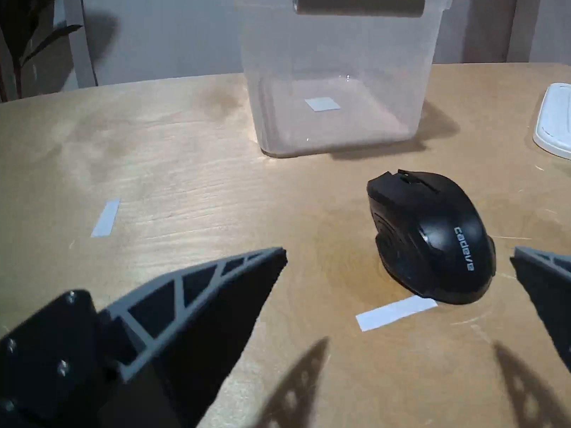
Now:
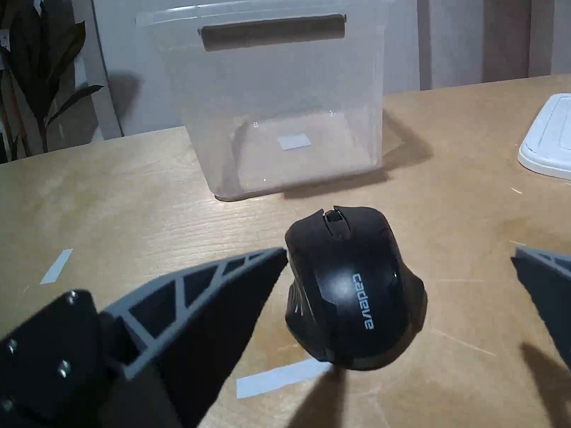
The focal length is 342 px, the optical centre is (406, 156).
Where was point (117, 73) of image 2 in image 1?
[95, 13]
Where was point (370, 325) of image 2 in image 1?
[471, 268]
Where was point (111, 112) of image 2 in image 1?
[86, 54]
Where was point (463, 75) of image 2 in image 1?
[446, 49]
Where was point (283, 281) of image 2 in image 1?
[369, 234]
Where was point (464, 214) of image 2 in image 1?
[501, 184]
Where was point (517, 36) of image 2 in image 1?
[502, 17]
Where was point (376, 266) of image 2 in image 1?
[464, 222]
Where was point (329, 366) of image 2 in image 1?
[431, 302]
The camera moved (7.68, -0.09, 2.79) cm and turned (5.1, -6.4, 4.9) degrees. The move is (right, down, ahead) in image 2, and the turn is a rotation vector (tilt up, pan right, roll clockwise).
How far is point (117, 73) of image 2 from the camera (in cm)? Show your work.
Match in image 1: (95, 13)
Lens distortion: too large to triangulate
Estimated depth ≈ 122.1 cm
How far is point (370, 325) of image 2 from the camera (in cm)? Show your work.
Match in image 1: (471, 268)
Lens distortion: small
Without the rotation = (471, 268) rotated by (-5.1, 6.4, -4.9) degrees = (526, 299)
Shift in x = 526 − 370 = 156 px
Pixels from centre = 526 − 406 = 120 px
Depth = (focal length × move right − pixels from centre × move ahead) ÷ shift = (342 × 7.68 − 120 × 2.79) ÷ 156 = (2626.56 − 334.8) ÷ 156 = 2291.76 ÷ 156 = 14.7 cm
